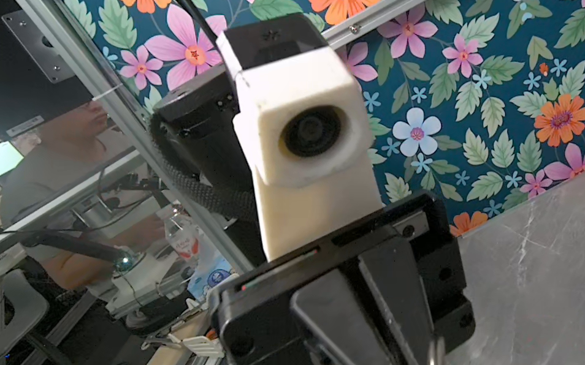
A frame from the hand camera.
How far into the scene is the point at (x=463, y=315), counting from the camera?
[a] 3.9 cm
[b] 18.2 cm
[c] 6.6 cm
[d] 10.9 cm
[b] 18.2 cm

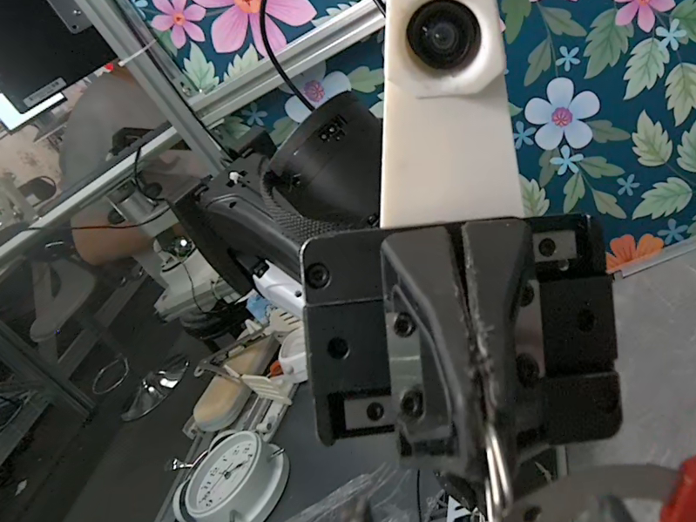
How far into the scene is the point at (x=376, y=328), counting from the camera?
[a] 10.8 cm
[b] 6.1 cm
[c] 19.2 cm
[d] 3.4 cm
[c] 19.2 cm

